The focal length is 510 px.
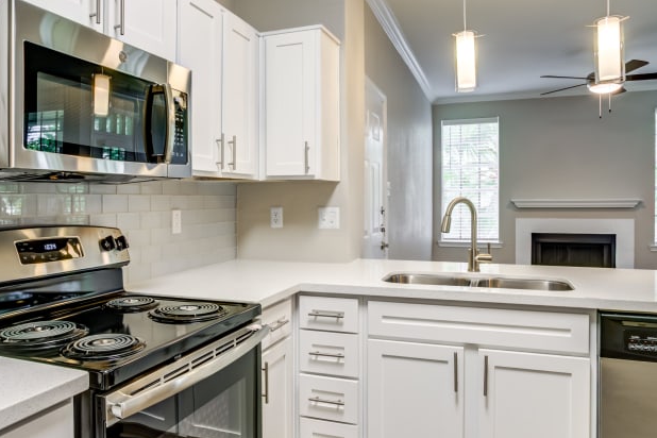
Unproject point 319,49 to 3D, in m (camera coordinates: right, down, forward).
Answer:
(-0.05, -0.81, 2.43)

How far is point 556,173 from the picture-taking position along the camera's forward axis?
684 centimetres

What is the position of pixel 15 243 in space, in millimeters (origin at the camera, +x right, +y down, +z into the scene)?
(-914, 73, 1420)

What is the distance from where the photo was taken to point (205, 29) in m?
2.03

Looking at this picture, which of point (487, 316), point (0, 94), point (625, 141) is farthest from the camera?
point (625, 141)

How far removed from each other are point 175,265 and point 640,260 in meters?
6.28

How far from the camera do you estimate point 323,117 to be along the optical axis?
249 cm

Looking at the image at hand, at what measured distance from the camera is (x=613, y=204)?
659cm

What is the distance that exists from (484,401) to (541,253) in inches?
216

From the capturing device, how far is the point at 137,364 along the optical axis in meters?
1.09

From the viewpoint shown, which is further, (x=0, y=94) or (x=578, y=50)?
(x=578, y=50)

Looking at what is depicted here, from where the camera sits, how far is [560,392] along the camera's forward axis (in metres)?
1.89

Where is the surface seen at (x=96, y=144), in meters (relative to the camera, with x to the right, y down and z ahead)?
(-0.63, -0.20, 1.34)

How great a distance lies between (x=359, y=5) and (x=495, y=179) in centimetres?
464

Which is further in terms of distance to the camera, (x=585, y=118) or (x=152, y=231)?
(x=585, y=118)

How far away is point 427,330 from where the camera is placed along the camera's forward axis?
2.01 m

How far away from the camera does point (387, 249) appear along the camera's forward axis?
4.17 m

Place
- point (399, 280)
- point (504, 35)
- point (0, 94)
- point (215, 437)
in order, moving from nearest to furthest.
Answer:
point (0, 94)
point (215, 437)
point (399, 280)
point (504, 35)

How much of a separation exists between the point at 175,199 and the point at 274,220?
2.20 ft

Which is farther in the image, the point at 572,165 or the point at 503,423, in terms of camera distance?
the point at 572,165

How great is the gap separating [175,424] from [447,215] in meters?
1.60

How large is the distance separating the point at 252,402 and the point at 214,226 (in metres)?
1.18

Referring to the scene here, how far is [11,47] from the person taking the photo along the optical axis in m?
1.09
